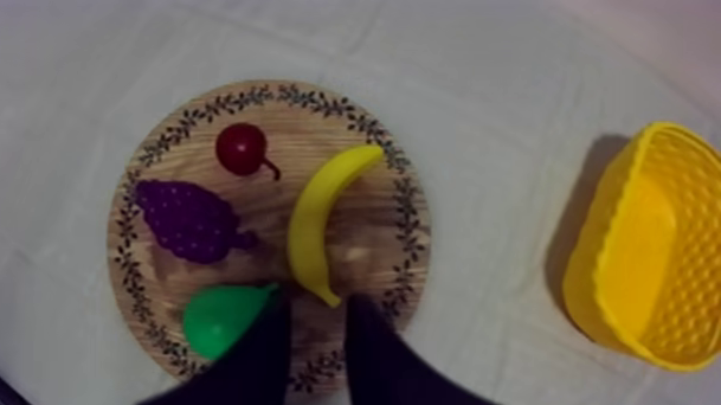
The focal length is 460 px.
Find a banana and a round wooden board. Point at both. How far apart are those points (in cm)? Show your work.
Banana: pixel (316, 231), depth ≈ 38.8 cm
Round wooden board: pixel (398, 201), depth ≈ 41.6 cm
Gap in the image plane ≈ 7.7 cm
Depth gap = 41.6 - 38.8 = 2.8 cm
Distance = sqrt(gap in the image plane^2 + depth gap^2) = sqrt(7.7^2 + 2.8^2) = 8.2 cm
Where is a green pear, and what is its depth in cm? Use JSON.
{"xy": [216, 322], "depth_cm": 34.9}
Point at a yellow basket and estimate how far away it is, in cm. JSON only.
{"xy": [649, 261], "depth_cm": 42.0}
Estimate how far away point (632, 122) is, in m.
0.448
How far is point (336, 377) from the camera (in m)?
0.388
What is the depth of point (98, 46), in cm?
44.6
